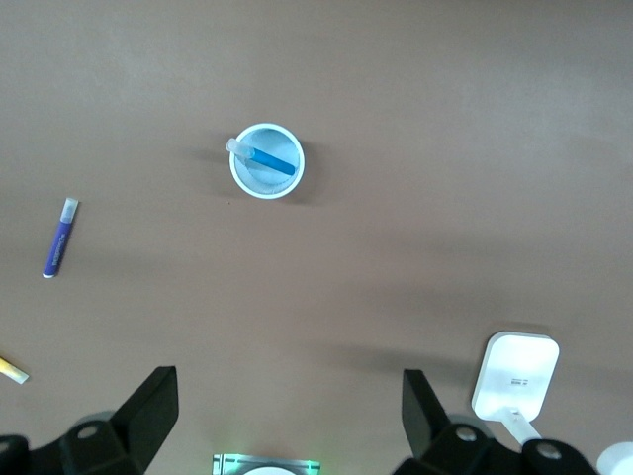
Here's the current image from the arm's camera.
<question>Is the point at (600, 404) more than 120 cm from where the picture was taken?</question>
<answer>nope</answer>
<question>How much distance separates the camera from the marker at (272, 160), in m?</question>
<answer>0.495 m or so.</answer>
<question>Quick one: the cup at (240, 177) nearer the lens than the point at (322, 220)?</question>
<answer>yep</answer>
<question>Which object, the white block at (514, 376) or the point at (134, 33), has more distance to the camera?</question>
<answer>That's the white block at (514, 376).</answer>
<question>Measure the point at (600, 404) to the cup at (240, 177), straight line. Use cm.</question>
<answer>I get 73.7 cm.</answer>
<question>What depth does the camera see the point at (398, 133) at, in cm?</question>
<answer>Looks like 55.1 cm.</answer>
